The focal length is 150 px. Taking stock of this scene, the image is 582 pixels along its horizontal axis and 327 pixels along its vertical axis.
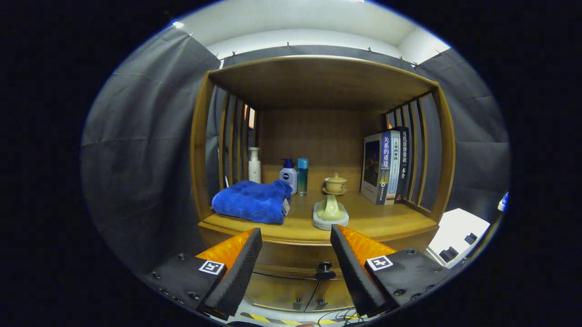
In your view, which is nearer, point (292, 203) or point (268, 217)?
point (268, 217)

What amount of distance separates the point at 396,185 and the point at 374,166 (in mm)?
100

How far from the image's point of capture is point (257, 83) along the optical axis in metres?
0.329

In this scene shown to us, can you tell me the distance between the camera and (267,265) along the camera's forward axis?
0.243m

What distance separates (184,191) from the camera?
78.6 centimetres

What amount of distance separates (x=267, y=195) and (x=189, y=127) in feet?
2.932

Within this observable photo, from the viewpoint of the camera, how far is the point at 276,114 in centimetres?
57.1

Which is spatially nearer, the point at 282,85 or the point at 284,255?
the point at 284,255

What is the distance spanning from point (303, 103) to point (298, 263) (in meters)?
0.546

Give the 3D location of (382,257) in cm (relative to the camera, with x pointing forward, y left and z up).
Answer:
(6.4, -5.4, -6.3)

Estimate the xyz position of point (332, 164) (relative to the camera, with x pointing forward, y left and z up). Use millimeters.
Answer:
(574, -147, 22)

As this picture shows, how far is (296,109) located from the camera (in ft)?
1.827

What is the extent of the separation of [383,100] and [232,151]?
1.665 feet

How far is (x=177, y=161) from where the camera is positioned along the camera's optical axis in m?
0.718

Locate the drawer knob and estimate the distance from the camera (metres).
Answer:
[325, 271], 0.211 metres

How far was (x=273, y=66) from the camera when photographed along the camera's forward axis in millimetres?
249

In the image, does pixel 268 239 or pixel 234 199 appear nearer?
pixel 268 239

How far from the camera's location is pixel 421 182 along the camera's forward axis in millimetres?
298
